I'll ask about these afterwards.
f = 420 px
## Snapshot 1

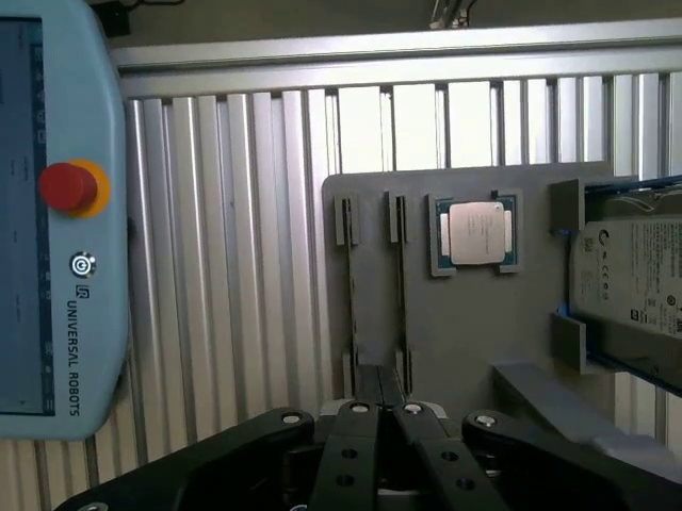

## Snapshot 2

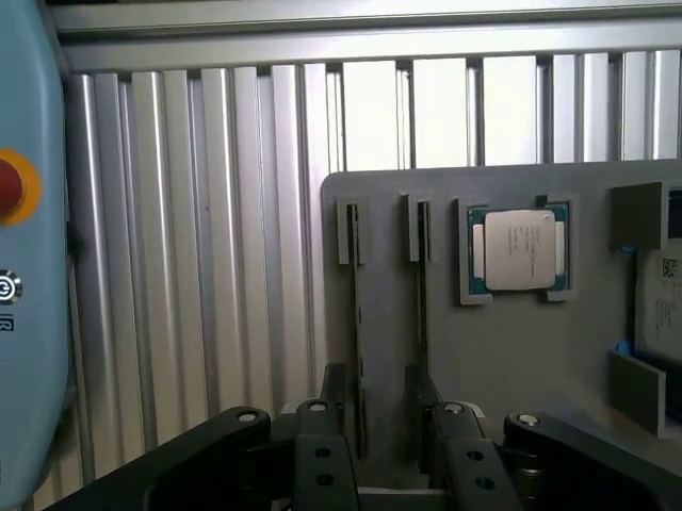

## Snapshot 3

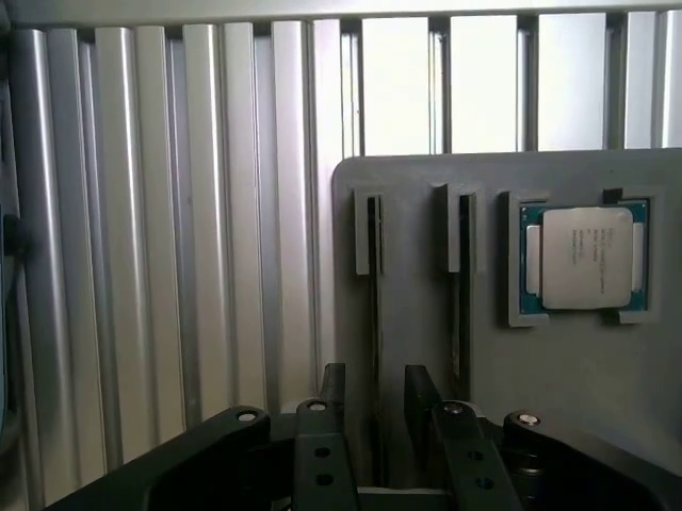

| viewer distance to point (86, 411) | 0.203 m |
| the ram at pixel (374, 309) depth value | 0.189 m |
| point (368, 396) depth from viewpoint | 0.195 m |
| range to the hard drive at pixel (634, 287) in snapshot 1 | 0.229 m |
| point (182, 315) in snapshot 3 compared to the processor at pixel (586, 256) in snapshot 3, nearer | the processor at pixel (586, 256) in snapshot 3 |
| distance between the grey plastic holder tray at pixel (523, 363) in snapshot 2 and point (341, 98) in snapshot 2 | 0.186 m |
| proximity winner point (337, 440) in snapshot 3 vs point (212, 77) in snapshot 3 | point (337, 440) in snapshot 3 |
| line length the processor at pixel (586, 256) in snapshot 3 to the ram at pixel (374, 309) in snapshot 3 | 0.091 m |
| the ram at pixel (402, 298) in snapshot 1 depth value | 0.301 m |
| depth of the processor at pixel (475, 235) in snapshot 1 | 0.287 m |
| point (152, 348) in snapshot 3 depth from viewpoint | 0.201 m |
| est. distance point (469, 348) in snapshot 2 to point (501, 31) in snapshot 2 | 0.183 m |
